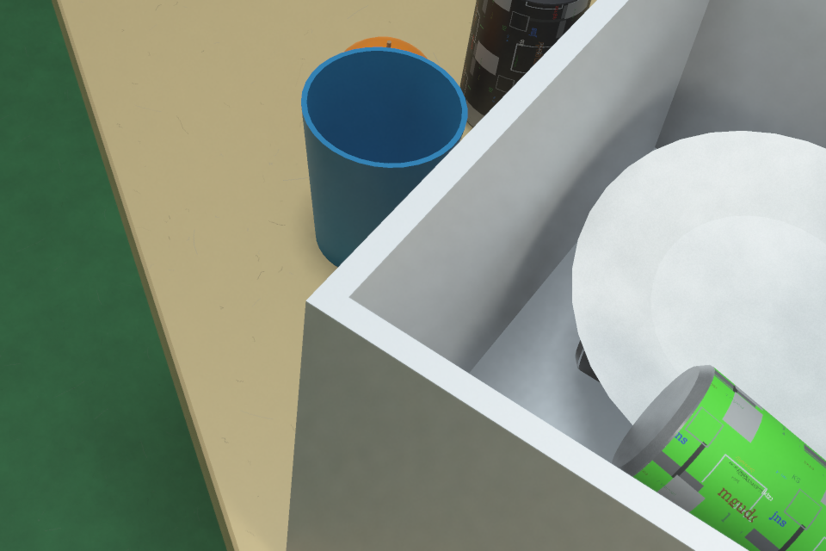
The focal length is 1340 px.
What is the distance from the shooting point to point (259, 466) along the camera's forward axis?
2.254 feet

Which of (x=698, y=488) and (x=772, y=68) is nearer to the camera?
(x=698, y=488)

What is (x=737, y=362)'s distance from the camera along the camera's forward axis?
660 mm

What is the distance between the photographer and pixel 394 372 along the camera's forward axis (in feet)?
1.567

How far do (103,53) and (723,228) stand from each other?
1.345 ft

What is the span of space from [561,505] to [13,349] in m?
1.470

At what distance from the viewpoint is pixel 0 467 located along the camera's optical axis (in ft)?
5.594

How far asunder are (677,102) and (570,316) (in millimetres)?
158

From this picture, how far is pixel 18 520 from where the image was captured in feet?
5.458

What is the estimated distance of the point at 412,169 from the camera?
2.234ft

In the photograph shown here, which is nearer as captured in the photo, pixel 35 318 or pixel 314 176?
pixel 314 176

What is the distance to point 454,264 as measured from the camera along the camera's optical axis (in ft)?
1.926

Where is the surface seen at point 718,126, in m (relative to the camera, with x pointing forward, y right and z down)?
(0.812, 0.186, -0.090)

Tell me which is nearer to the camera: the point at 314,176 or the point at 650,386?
the point at 650,386

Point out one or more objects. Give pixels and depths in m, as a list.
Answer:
- cup (373,126): 0.764 m

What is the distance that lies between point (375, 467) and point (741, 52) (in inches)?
14.60

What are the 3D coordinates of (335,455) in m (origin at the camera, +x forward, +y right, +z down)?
(0.547, -0.032, 0.073)

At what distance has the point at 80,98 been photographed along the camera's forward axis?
6.906 ft
